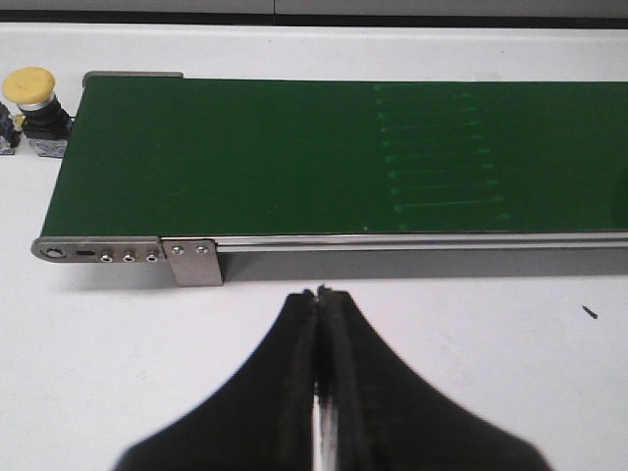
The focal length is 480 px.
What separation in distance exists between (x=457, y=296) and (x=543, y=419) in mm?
100

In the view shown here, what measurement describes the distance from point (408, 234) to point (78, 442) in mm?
252

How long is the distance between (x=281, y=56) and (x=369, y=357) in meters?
0.476

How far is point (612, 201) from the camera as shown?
0.348 meters

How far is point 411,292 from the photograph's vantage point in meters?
0.382

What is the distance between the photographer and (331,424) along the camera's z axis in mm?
88

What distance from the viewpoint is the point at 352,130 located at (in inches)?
14.76

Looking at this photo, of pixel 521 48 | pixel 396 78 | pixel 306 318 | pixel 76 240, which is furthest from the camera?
pixel 521 48

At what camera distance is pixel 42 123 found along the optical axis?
392mm

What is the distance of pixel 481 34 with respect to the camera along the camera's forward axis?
21.93 inches

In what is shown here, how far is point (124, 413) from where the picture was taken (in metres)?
0.320

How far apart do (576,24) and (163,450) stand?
66.7cm

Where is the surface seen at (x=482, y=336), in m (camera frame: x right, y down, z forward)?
(0.126, 0.092, 0.365)

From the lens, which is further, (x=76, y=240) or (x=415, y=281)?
(x=415, y=281)

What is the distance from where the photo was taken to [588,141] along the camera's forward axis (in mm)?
379

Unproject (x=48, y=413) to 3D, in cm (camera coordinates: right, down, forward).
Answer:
(-17.4, 13.1, 31.7)

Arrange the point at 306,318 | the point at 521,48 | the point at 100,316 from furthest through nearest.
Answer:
the point at 521,48, the point at 100,316, the point at 306,318

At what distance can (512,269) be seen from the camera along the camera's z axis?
399mm

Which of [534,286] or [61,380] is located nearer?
[61,380]

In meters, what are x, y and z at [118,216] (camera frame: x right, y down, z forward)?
(-0.131, 0.002, 0.321)

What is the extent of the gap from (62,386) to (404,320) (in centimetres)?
24.5

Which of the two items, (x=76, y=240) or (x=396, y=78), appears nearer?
(x=76, y=240)

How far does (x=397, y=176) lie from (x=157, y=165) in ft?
0.571
